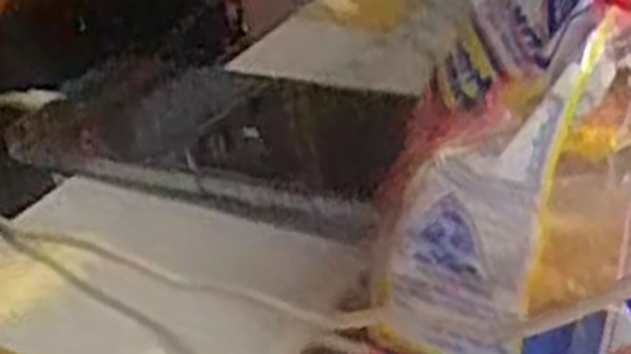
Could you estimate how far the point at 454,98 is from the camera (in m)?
0.357

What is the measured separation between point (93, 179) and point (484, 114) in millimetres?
175

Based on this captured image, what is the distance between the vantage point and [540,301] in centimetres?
31.0

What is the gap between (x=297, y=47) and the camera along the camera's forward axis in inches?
22.68

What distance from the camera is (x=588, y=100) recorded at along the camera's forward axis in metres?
0.312

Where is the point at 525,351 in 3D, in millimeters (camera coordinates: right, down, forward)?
(50, 42, 315)

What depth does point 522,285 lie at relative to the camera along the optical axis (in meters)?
0.310

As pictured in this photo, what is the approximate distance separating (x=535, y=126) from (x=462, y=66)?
0.055 m

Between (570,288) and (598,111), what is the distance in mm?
43

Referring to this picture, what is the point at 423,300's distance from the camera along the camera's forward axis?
1.055ft

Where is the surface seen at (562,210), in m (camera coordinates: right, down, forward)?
(0.058, 0.008, 0.307)

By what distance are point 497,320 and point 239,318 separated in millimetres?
85

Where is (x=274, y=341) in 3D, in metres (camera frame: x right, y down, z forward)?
(-0.011, 0.046, 0.364)

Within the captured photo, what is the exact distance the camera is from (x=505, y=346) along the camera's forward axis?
0.316 m

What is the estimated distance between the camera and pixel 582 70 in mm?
306

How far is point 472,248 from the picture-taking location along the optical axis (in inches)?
12.31
